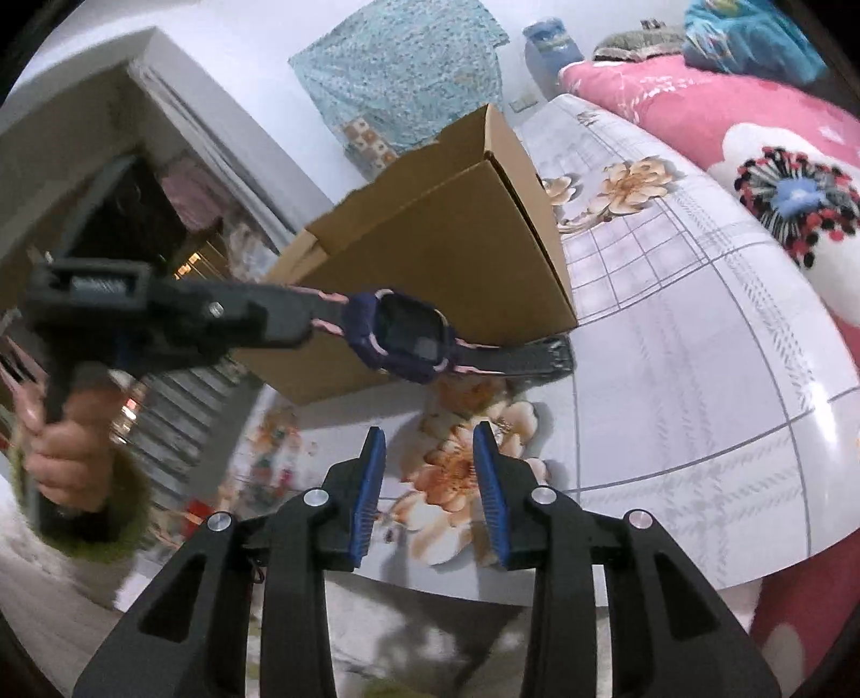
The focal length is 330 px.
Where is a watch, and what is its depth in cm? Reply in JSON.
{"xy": [395, 333], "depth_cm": 14.1}
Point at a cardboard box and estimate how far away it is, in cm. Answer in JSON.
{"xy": [455, 226], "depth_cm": 14.8}
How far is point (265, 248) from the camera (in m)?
1.79
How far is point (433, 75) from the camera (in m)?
1.51
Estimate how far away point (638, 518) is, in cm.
6.4
